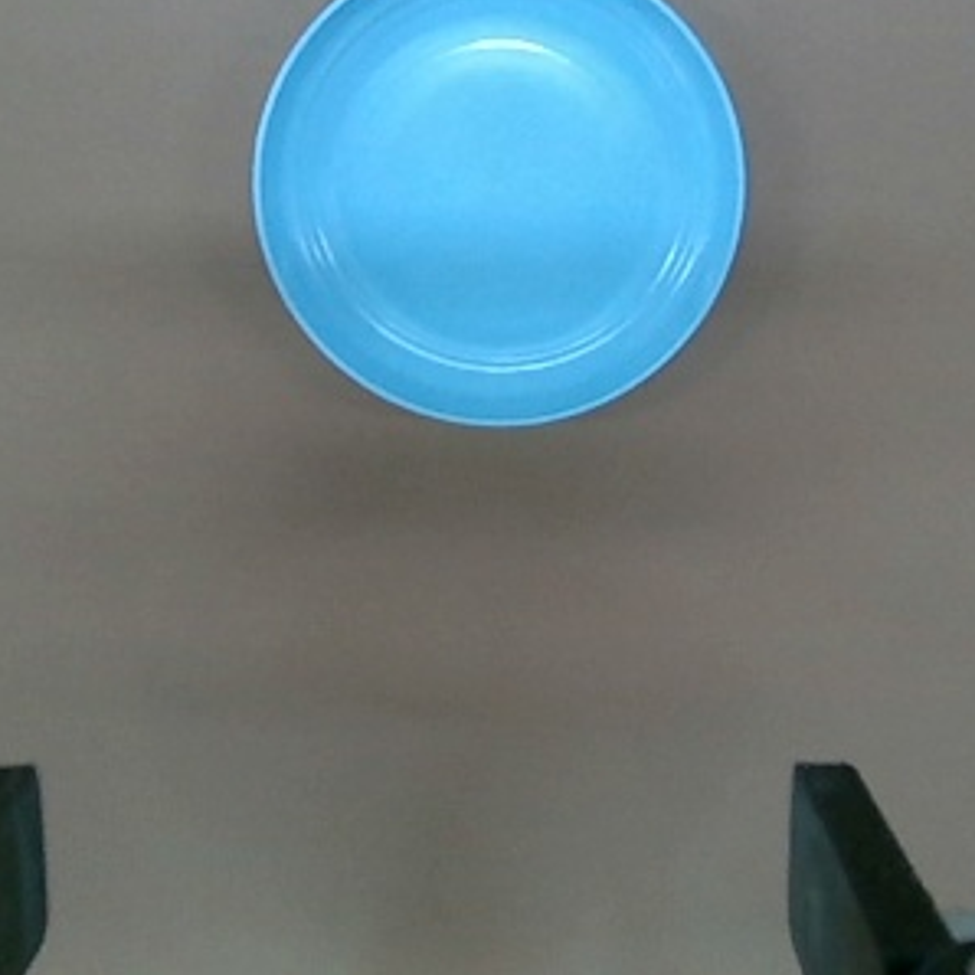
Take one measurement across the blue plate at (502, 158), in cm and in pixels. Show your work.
True size ≈ 19.8 cm
Edges: (256, 183), (744, 183)
Size in pixels = 744 - 256 = 488 px
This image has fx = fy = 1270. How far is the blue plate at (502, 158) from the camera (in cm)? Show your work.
Depth = focal length * true size / size in pixels = 1270 * 19.8 / 488 = 51.5 cm
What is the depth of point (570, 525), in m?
0.572
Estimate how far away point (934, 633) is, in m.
0.583
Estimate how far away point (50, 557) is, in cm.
57.9
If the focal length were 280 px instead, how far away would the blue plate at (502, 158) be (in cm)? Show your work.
Depth = focal length * true size / size in pixels = 280 * 19.8 / 488 = 11.4 cm
